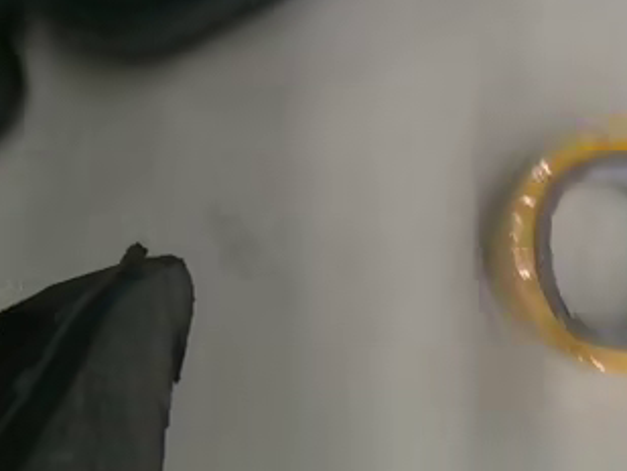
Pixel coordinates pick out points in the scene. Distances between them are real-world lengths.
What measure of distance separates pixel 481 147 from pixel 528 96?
0.016m

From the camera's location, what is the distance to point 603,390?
0.540 ft

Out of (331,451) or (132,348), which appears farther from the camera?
(331,451)

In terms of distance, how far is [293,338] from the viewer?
16.6 cm

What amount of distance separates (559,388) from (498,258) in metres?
0.030

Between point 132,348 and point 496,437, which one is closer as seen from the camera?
point 132,348

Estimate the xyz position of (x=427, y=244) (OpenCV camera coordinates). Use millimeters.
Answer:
(24, 2, 169)

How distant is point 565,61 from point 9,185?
4.76 inches

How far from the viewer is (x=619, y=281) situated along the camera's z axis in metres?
0.167

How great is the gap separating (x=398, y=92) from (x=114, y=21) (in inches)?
2.36

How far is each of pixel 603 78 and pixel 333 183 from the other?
0.216 ft

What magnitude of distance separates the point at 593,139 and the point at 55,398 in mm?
130

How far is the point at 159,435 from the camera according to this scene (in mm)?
89

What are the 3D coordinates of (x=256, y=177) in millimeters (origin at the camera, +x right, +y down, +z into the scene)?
(-12, -12, 170)

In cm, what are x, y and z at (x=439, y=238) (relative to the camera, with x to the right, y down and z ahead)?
(2.7, 0.1, 16.9)

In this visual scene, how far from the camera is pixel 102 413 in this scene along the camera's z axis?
73 millimetres

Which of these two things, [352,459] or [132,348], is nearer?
[132,348]

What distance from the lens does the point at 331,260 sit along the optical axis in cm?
16.8

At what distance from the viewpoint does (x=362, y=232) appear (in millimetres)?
169

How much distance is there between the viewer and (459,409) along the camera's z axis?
164mm

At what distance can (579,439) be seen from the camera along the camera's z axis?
163 mm
